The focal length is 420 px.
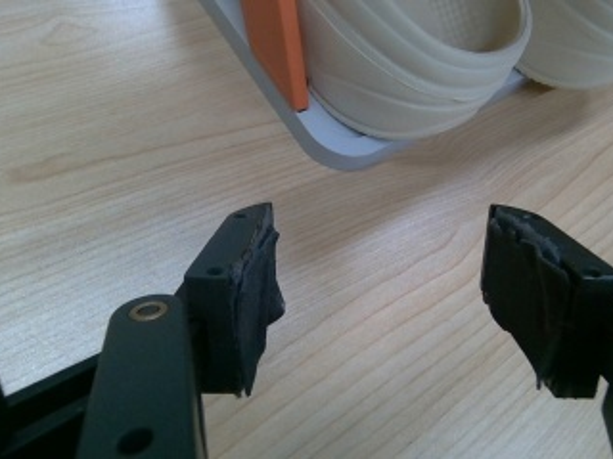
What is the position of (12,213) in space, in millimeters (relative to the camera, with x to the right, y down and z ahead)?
(-100, -6, 149)

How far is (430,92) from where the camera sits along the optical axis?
150mm

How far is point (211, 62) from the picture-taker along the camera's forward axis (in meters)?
0.192

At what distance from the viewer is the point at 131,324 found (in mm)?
67

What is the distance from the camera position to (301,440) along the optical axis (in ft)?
0.460

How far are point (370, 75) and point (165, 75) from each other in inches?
3.55

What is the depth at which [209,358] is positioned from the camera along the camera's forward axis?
76mm

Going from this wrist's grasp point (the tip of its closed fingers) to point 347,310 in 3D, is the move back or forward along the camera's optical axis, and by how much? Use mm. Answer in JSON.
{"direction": "forward", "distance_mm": 51}

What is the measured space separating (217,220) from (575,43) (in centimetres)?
18.8

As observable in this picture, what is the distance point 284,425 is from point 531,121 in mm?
204

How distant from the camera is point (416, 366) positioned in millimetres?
158

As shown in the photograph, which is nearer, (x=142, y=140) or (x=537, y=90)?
(x=142, y=140)

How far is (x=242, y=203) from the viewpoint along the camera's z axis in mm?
169

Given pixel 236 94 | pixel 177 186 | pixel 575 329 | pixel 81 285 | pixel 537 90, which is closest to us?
pixel 575 329

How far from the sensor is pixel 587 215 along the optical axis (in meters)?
0.208

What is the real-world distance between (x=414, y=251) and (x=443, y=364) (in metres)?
0.048

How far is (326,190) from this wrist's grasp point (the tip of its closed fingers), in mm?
72

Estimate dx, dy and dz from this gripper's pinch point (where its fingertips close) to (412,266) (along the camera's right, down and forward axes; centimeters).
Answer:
(2.7, 1.4, 6.4)

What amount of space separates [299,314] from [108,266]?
0.069m

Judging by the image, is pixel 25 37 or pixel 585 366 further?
pixel 25 37

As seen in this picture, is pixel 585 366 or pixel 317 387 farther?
pixel 317 387

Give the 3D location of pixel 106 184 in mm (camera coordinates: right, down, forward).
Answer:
(-74, -17, 160)

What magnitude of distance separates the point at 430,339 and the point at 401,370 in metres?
0.018

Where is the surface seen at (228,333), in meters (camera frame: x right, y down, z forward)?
(-0.013, 0.018, 0.074)

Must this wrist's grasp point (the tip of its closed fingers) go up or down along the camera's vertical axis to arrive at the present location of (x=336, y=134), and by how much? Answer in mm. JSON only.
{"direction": "up", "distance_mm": 43}

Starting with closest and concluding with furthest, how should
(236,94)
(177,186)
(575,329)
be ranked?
1. (575,329)
2. (177,186)
3. (236,94)

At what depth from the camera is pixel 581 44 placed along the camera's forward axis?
0.190 meters
